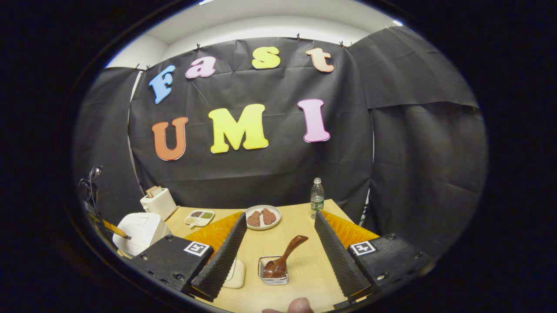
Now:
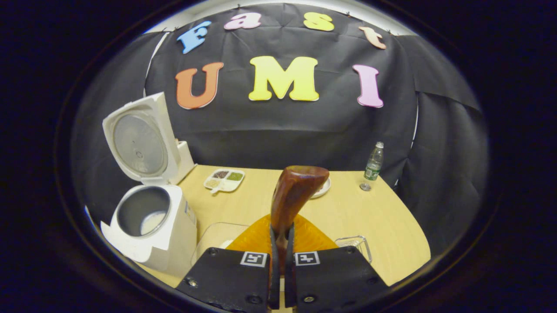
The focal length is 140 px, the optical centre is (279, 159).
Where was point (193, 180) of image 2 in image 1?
[176, 218]
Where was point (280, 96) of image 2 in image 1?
[236, 147]
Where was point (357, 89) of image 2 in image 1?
[303, 127]
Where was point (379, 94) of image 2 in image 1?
[325, 126]
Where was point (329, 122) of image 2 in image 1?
[280, 164]
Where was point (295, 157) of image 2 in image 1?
[256, 197]
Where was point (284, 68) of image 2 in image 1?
[236, 120]
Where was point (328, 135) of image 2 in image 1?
[281, 175]
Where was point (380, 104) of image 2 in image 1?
[327, 137]
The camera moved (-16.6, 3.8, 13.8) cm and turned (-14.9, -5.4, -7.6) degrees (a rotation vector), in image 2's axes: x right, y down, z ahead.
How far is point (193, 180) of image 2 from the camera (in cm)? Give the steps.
Match in image 1: (176, 218)
Lens distortion: too large to triangulate
Depth ≈ 55.2 cm
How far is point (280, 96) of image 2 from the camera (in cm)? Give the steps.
Match in image 1: (236, 147)
Lens distortion: too large to triangulate
Depth ≈ 63.7 cm
